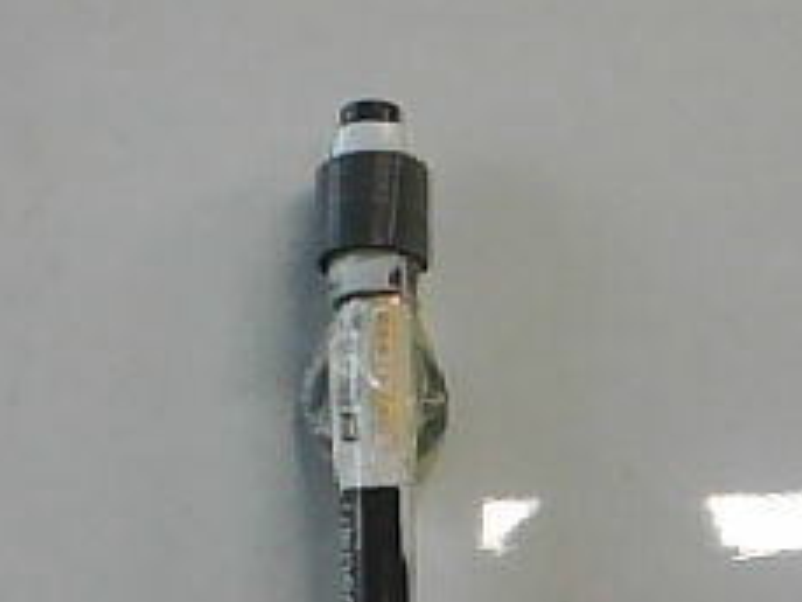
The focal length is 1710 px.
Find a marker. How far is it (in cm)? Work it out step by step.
Position in the image: (376, 414)
Endpoints: (313, 411), (443, 411)
Size in pixels = 443 − 313 = 130 px
Real size ≈ 2.7 cm
Depth = focal length × real size / size in pixels = 1710 × 2.7 / 130 = 35.5 cm
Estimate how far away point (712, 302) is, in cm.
36.7
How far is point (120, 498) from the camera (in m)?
0.365
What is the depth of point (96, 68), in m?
0.376
